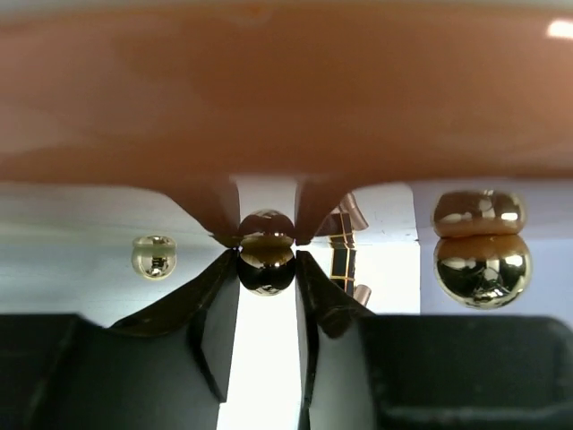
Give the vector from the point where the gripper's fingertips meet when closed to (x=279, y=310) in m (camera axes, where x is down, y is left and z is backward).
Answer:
(0.075, -0.005, -0.203)

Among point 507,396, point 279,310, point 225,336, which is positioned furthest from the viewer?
point 279,310

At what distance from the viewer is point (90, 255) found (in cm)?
21.6

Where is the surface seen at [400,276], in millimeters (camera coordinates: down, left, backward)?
(100, -209, -607)

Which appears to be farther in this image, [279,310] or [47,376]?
[279,310]

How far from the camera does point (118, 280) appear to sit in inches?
9.01

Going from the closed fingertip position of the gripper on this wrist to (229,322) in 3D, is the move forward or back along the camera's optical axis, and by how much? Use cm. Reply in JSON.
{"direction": "back", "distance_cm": 1.8}

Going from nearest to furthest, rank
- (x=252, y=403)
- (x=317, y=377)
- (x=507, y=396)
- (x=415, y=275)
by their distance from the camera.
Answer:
(x=507, y=396), (x=317, y=377), (x=252, y=403), (x=415, y=275)

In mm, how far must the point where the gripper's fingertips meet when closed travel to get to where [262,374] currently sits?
222

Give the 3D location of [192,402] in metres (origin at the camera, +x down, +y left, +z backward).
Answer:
(0.041, 0.020, -0.078)

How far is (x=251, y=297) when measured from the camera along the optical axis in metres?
0.323

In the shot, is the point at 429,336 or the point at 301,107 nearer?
the point at 429,336

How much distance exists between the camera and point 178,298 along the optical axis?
9.0 centimetres

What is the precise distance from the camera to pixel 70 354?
0.039 meters

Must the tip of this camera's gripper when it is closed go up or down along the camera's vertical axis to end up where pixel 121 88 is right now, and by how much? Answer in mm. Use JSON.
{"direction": "up", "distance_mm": 36}

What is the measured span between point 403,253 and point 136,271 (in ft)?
1.738

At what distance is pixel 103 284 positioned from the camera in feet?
0.727

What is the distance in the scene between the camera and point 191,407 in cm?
7.8

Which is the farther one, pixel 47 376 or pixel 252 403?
pixel 252 403

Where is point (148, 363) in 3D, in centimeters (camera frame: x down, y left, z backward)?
(2.2, 2.0, -5.3)

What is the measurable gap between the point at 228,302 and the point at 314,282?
0.039m

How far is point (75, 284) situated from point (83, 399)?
0.195 m

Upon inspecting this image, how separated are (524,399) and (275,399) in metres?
0.353

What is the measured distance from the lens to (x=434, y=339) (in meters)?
0.032

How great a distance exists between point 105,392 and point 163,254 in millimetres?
140

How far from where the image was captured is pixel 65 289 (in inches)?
8.05

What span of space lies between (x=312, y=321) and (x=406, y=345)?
0.182 feet
